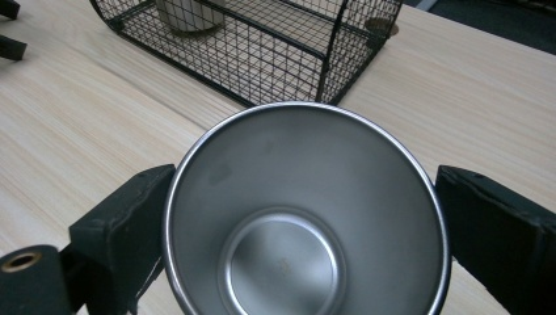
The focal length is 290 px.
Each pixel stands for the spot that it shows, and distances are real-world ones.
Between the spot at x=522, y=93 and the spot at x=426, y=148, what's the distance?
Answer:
About 17.2 centimeters, straight-line.
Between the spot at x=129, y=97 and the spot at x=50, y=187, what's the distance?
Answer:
About 11.7 centimeters, straight-line.
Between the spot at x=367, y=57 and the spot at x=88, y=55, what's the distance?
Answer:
About 34.7 centimeters, straight-line.
